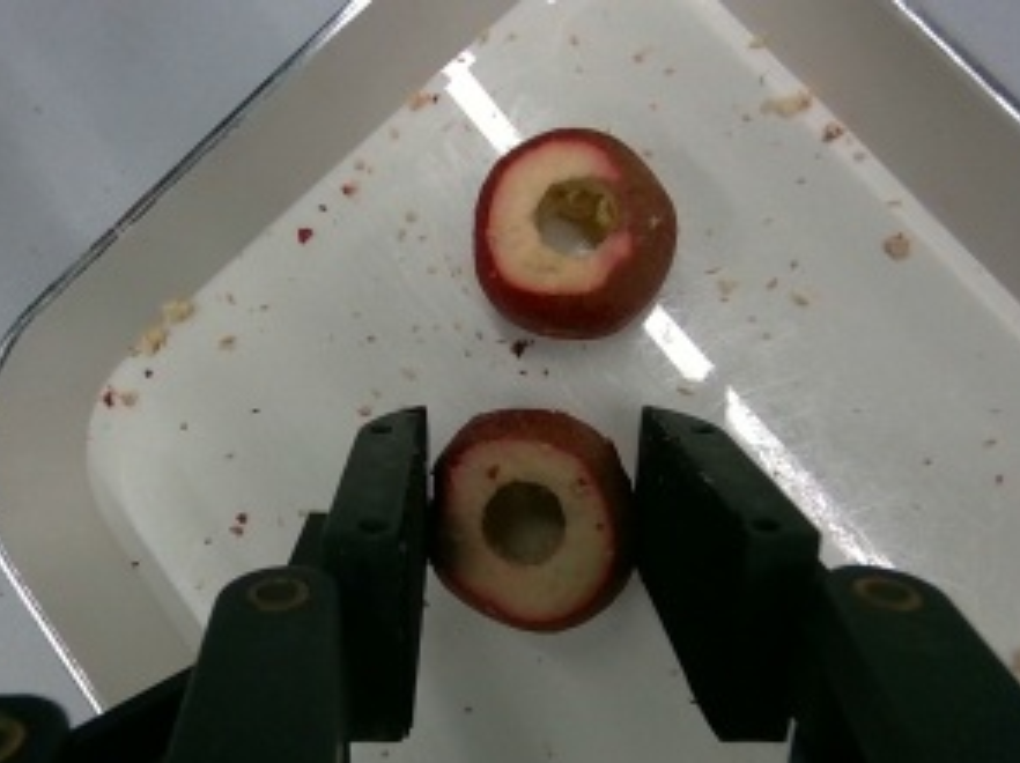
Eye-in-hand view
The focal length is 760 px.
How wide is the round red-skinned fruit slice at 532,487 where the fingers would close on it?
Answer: Around 2.1 centimeters across.
